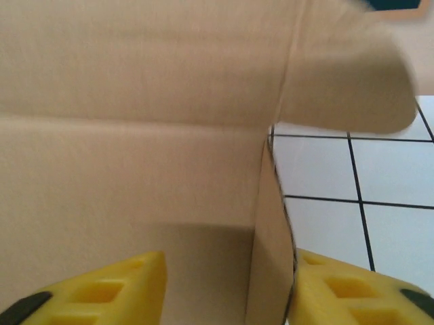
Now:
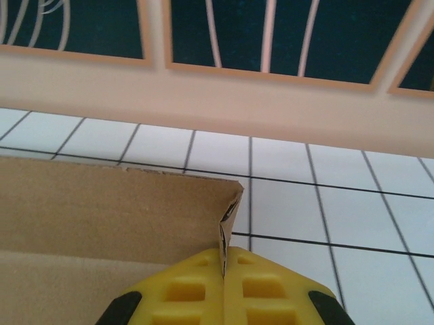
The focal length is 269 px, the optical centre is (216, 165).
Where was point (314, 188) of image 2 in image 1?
[347, 142]
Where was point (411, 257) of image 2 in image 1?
out of view
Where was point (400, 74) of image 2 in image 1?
out of view
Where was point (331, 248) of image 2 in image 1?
[362, 205]
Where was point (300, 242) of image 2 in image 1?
[325, 200]
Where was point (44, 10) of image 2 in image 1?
out of view
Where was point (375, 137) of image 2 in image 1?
[431, 77]
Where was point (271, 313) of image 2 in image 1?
on the gripper
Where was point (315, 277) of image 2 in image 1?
[340, 237]
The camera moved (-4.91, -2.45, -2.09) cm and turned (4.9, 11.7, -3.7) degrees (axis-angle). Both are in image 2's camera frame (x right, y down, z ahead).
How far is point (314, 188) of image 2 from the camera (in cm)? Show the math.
In image 1: (347, 142)
Lens distortion: small
With the camera's turn undone = (347, 142) rotated by (-4.9, -11.7, 3.7) degrees = (285, 172)
Shift in x = 285 − 314 = -29 px
Pixels from centre = 285 − 216 = 69 px
Depth = (focal length × move right − pixels from centre × move ahead) / shift = (269 × (-4.91) − 69 × (-2.09)) / (-29) = (-1320.79 − (-144.21)) / (-29) = -1176.58 / (-29) = 40.6 cm
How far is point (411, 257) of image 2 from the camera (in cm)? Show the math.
In image 1: out of view, so can't triangulate
Depth by eye ≈ 32.7 cm
